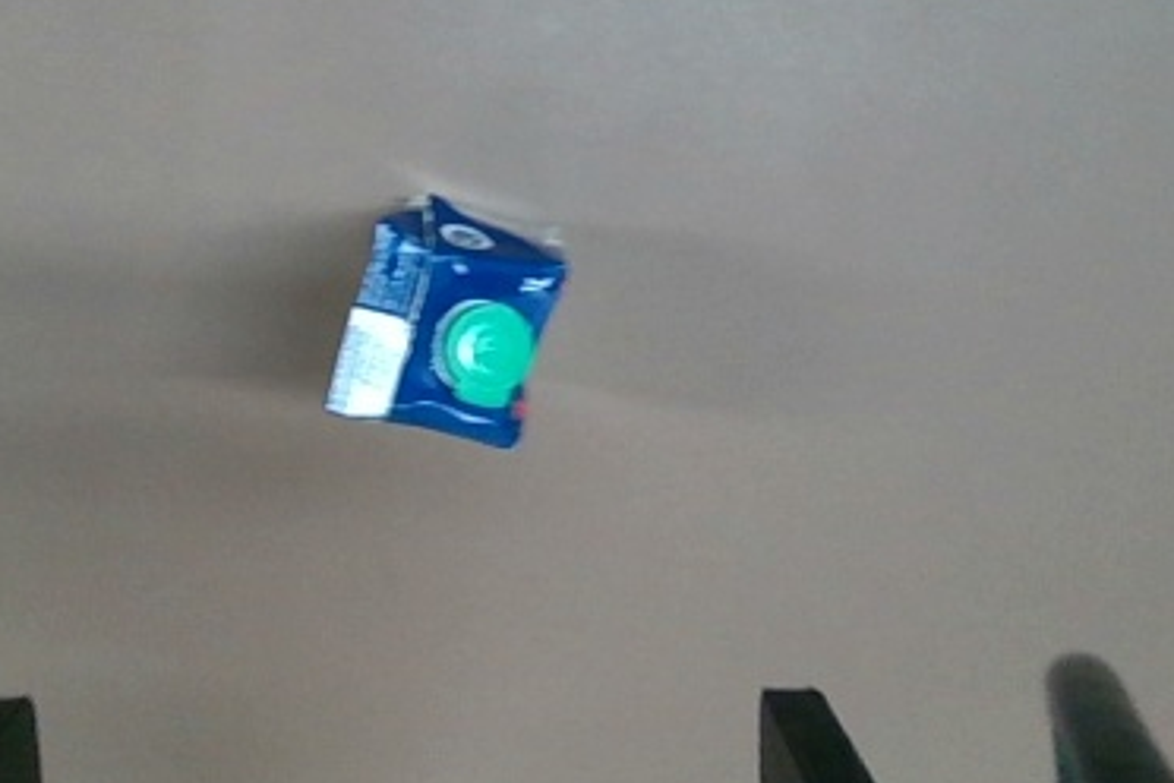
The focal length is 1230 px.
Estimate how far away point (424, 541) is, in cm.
63.7
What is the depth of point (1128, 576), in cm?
64.3
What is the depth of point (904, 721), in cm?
65.3
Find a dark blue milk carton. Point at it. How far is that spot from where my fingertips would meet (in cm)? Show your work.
Where the fingertips would meet: pixel (400, 711), depth ≈ 16.4 cm
Dark blue milk carton: pixel (449, 317), depth ≈ 41.8 cm
Ahead = object depth − fingertip depth = 41.8 − 16.4 = 25.4 cm
Right of the fingertips ≈ 0.0 cm
Down from the fingertips ≈ -4.3 cm
Straight-line distance = √(ahead² + right² + down²) = √(25.4² + 0.0² + (-4.3)²) = 25.8 cm
